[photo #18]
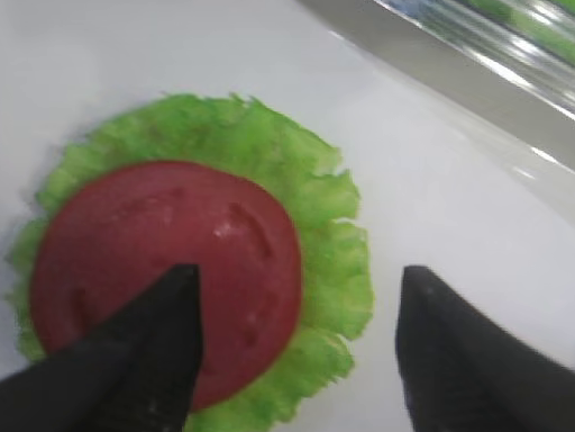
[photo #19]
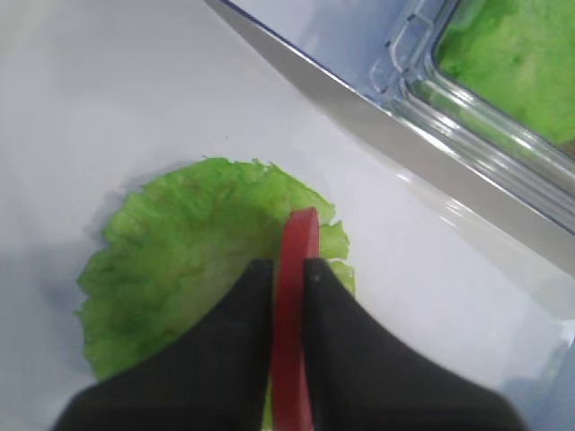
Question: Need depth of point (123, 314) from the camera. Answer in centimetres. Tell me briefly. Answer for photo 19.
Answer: About 18.2 cm.

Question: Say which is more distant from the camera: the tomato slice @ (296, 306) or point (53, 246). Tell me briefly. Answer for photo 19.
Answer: Point (53, 246).

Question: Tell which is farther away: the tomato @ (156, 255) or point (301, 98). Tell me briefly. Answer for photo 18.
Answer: Point (301, 98), I'd say.

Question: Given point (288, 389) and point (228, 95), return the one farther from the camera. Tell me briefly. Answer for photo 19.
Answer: Farther: point (228, 95)

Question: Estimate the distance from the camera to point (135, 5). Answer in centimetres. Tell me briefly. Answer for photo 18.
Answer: About 20.1 cm from the camera.

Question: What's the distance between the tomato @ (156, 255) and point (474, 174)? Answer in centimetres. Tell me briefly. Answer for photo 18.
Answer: Around 12.6 cm, point to point.

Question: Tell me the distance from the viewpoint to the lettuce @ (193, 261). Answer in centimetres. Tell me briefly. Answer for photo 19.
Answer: About 19.0 cm from the camera.

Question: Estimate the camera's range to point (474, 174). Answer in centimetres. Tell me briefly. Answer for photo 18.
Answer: Approximately 21.6 cm.

